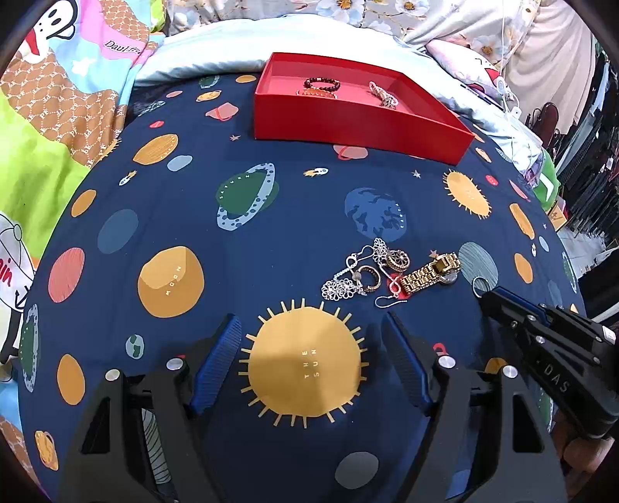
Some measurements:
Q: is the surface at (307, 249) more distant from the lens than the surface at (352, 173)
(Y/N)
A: N
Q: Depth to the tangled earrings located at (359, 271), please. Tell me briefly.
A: I'd say 5.8 in.
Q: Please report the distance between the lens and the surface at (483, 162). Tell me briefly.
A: The camera is 10.9 in from the surface at (483, 162).
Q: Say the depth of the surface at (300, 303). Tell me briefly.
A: 5.3 in, roughly.
